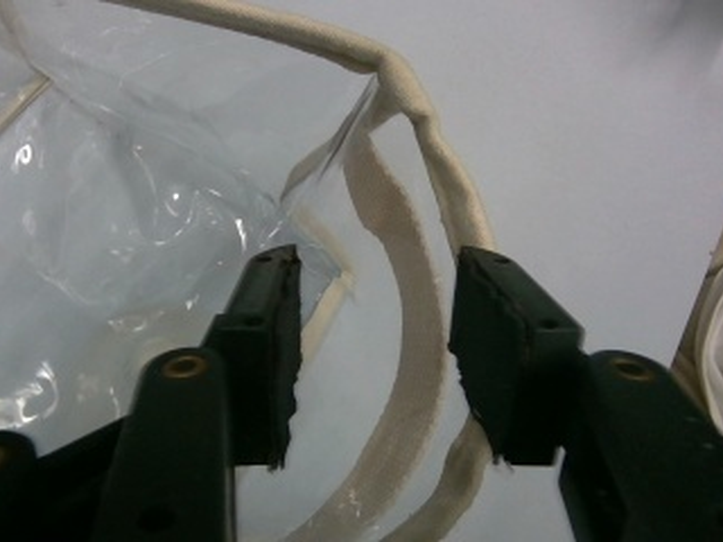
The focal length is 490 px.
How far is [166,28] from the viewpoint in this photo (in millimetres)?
325

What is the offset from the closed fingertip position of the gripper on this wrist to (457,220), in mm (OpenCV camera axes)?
(15, -17, -19)

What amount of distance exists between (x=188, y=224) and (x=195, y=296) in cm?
4.5

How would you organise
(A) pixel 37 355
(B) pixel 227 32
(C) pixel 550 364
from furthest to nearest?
(B) pixel 227 32, (A) pixel 37 355, (C) pixel 550 364

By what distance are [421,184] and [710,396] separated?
0.853 feet

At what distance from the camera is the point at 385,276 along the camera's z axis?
0.294 m

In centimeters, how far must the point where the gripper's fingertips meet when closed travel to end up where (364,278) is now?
17.8

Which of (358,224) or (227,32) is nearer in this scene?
(358,224)

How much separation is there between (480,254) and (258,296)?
0.141 ft

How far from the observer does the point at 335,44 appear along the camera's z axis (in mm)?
106

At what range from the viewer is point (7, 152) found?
0.287 m

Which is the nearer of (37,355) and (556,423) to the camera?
(556,423)

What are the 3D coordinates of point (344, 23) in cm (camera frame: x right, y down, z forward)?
(-1.2, -17.3, 34.2)

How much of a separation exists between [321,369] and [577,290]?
16.3 centimetres

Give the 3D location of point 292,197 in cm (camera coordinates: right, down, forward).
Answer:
(-4.3, -4.5, 30.1)

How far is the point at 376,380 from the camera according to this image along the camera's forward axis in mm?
277

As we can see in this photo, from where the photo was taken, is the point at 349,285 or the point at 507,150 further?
the point at 507,150

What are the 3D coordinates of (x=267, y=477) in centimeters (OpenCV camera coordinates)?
(-5.0, 10.9, 25.6)

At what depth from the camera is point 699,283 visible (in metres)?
0.320

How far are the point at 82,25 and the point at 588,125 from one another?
349 millimetres

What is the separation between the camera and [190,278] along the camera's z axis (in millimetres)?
278

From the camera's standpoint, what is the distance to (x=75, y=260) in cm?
27.4

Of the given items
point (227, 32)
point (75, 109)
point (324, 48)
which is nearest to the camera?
point (324, 48)

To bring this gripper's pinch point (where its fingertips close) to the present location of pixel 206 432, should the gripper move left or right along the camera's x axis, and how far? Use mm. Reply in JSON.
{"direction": "left", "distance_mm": 21}

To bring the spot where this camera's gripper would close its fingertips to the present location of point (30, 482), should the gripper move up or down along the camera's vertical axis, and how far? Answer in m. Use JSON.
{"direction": "down", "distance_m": 0.017}

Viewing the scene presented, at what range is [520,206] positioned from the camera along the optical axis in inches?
12.50
